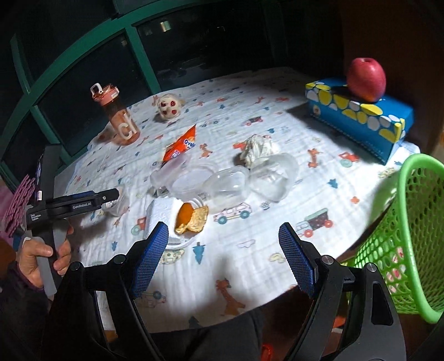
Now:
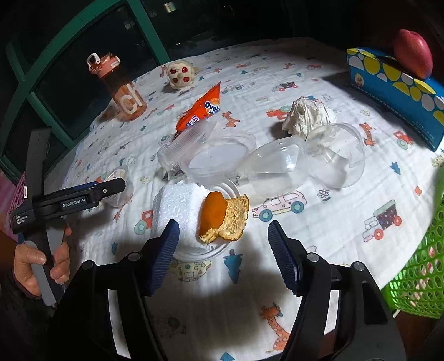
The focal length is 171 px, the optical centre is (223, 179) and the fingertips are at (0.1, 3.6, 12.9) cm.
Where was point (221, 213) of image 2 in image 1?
[189, 215]
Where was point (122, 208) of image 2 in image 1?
[121, 217]
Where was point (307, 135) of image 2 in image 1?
[254, 164]
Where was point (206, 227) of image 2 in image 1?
[179, 223]
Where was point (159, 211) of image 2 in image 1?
[150, 216]
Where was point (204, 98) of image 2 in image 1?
[184, 137]
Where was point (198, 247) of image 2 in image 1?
[175, 238]
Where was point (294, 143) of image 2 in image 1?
[239, 170]
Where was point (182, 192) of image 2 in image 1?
[166, 202]
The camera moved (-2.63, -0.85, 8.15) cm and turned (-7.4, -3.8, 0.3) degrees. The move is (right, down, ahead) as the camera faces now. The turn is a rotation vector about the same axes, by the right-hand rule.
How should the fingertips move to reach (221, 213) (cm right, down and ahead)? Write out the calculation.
In image 1: (189, 215)
Lens distortion: small
Without the rotation = (189, 215) rotated by (7.4, 3.8, -0.3) degrees = (201, 192)
Parallax in y = 192 - 213 = -21 px
Pixels from centre = 192 - 179 = 13 px
Depth = (focal length * move down - pixels from centre * move ahead) / parallax = (171 * (-0.85) - 13 * 8.15) / (-21) = (-145.35 - 105.95) / (-21) = -251.3 / (-21) = 12.0 cm
Right of the camera = (x - centre x) * depth / focal length = (221 - 223) * 12.0 / 171 = -0.1 cm
Down from the camera = (y - centre y) * depth / focal length = (213 - 179) * 12.0 / 171 = 2.4 cm
Offset = (right, down, depth) - fingertips = (-0.1, 2.4, 12.0) - (0.1, 3.6, 12.9) = (-0.2, -1.2, -0.9) cm
Would the fingertips close on that exact spot? maybe
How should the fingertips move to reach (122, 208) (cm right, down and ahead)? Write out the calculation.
In image 1: (121, 217)
Lens distortion: too large to triangulate
Estimated depth ~ 22.6 cm
Right of the camera ~ -15.5 cm
Down from the camera ~ 4.5 cm
Offset = (right, down, depth) - fingertips = (-15.5, 4.5, 22.6) - (0.1, 3.6, 12.9) = (-15.6, 0.9, 9.7) cm
Would the fingertips close on that exact spot? no
